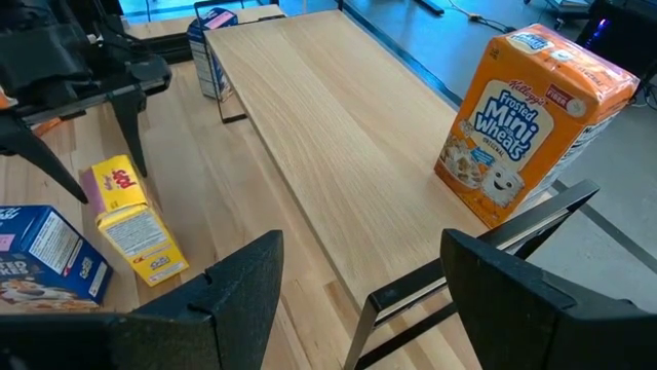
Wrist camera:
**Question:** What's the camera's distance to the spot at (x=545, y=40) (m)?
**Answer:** 0.191

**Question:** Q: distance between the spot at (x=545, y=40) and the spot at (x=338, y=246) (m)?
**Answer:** 0.181

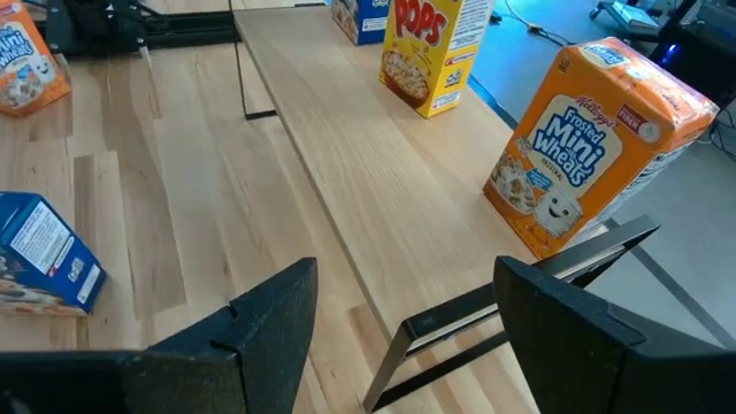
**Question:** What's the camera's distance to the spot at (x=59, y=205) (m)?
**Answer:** 0.392

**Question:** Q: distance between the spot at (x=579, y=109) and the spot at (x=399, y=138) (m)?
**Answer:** 0.145

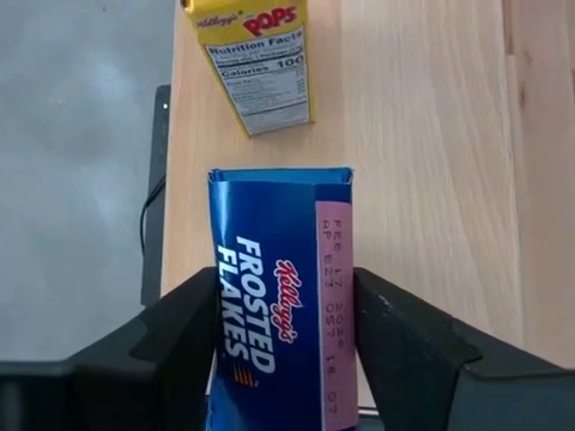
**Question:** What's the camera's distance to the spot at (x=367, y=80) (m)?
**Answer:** 0.231

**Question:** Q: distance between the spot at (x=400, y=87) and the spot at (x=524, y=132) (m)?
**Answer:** 0.198

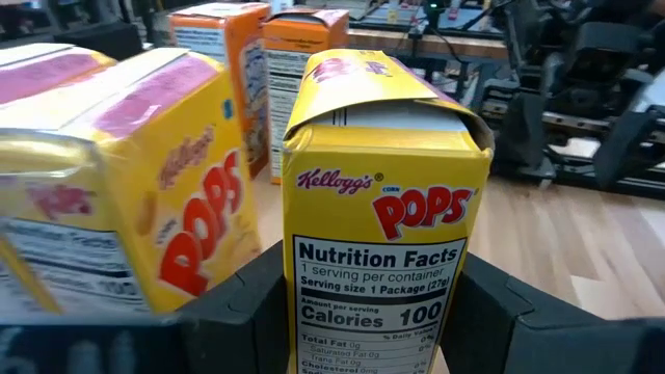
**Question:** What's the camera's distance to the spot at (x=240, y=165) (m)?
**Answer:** 0.146

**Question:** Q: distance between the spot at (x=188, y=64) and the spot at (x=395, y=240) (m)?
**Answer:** 0.095

